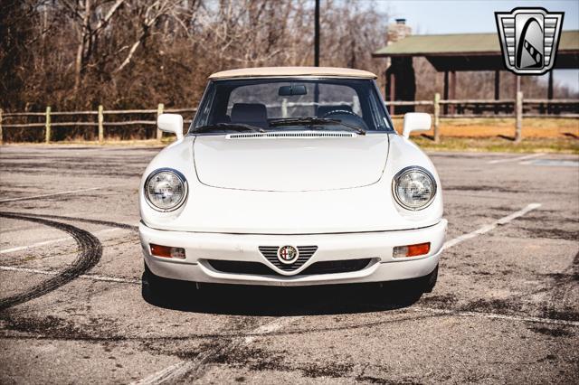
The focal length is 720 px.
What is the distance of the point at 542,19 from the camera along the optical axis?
27953 millimetres

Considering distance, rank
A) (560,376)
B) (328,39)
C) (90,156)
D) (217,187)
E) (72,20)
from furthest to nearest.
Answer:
(328,39), (72,20), (90,156), (217,187), (560,376)

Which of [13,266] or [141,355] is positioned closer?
[141,355]

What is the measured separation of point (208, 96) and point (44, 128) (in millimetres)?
24249

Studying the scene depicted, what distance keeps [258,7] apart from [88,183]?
1337 inches

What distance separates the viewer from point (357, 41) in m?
66.9

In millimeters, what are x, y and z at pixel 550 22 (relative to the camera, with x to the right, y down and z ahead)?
(10412, -6803, 28781)

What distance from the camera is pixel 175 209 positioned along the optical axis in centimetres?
398

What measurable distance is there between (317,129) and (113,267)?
1.87 metres

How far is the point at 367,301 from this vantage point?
443 centimetres

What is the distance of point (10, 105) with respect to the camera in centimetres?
2777

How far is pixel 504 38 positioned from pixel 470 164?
16.4 metres

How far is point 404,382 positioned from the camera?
312 centimetres

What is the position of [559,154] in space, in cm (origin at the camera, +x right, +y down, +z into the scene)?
(724, -101, 1934)

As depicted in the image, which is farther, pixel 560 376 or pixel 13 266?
pixel 13 266

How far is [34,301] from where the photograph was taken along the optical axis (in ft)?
14.6

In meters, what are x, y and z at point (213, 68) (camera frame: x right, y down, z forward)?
(-3.58, -5.90, 34.22)

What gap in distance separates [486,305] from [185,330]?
185 centimetres

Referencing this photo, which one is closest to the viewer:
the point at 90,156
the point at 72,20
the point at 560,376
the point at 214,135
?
the point at 560,376

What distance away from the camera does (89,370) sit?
325 centimetres

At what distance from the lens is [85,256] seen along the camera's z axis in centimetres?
582

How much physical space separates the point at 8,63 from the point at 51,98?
219 cm

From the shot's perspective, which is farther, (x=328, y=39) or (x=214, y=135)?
(x=328, y=39)
